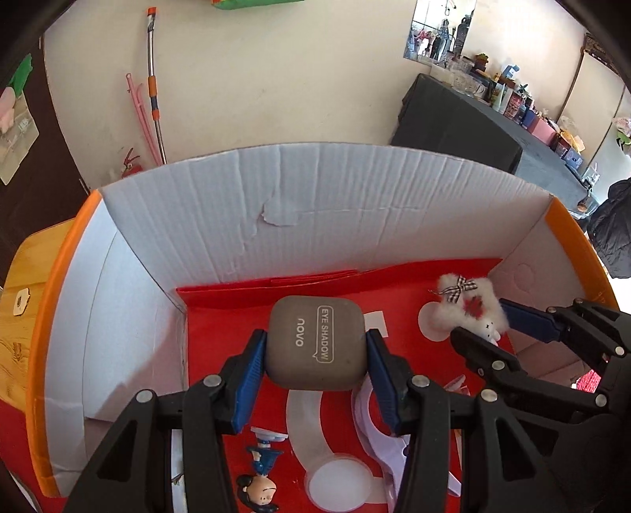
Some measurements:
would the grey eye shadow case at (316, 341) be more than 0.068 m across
No.
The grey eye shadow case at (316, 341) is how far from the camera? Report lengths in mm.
About 107 mm.
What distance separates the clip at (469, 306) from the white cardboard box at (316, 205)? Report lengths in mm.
Around 120 mm, point to point.
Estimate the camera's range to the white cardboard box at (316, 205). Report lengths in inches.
4.2 in, roughly.
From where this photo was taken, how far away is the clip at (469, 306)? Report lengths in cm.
13.9 cm from the camera.
